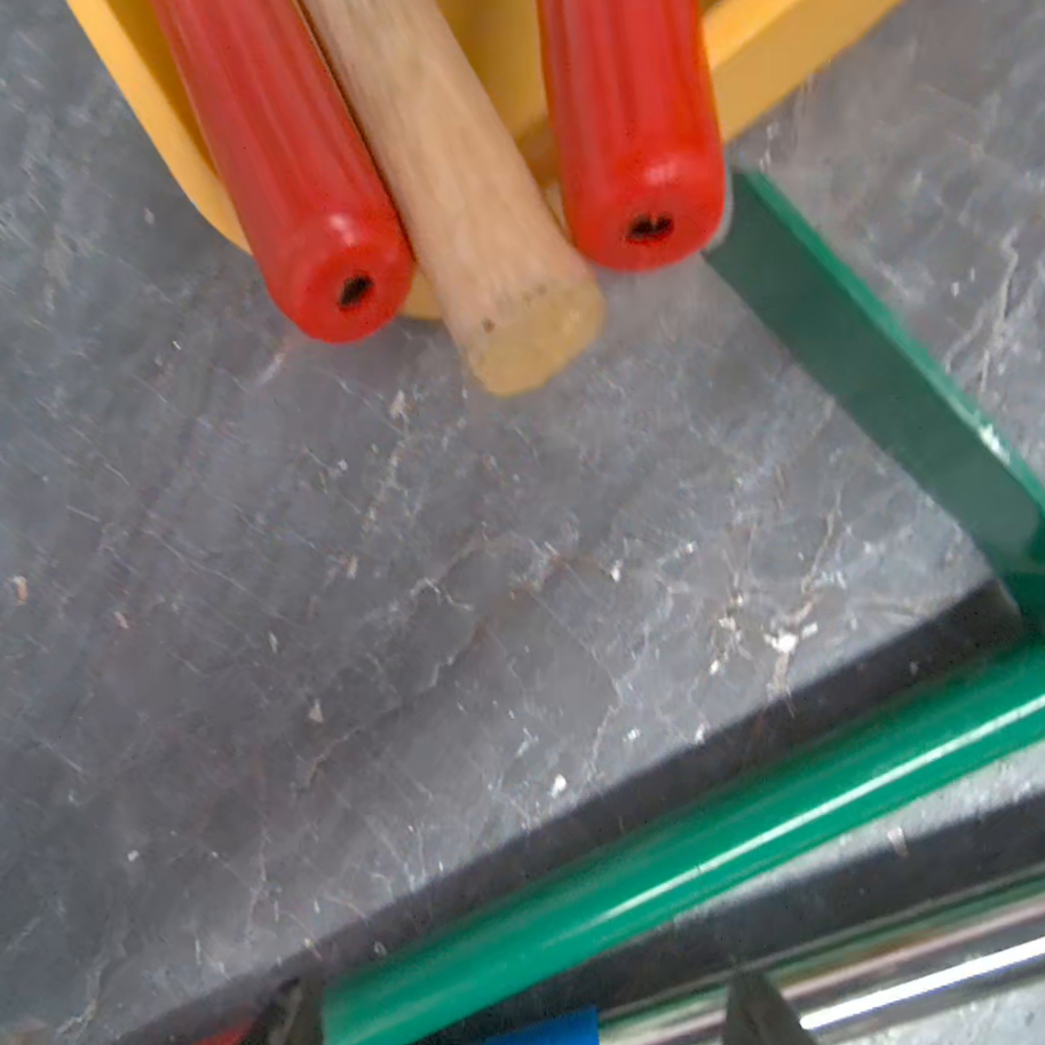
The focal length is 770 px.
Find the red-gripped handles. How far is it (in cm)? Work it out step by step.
Pixel: (262, 116)
Edge pixels: (210, 155), (342, 95)
Span in pixels = sqrt((342 - 210)^2 + (155 - 95)^2) = 145 px
Physical span: about 2.5 cm
Distance from the camera = focal length * physical span / span in pixels = 770 * 2.5 / 145 = 13.3 cm
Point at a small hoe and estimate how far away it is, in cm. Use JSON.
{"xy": [714, 854], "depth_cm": 18.5}
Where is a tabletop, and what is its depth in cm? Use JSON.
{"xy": [5, 648], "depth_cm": 25.4}
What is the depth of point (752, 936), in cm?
20.4
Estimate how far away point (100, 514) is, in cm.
24.7
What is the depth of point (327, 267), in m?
0.127
